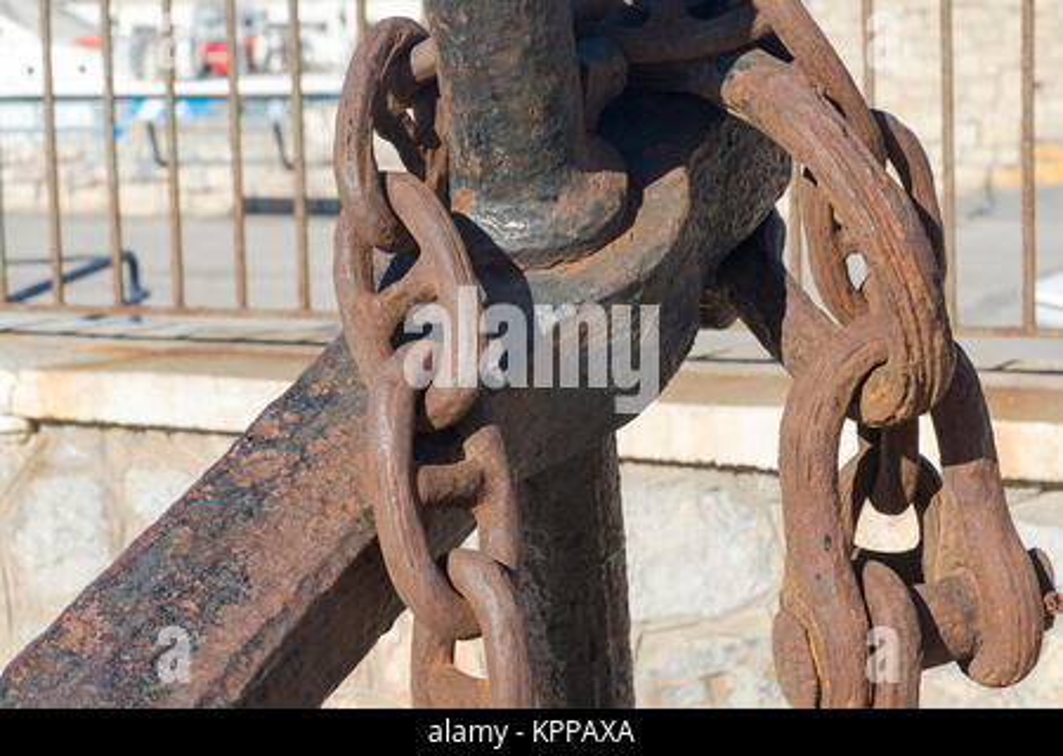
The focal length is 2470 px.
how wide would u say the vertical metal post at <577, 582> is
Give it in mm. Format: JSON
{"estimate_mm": 122}
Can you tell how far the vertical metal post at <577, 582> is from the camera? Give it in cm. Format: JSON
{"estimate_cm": 276.5}
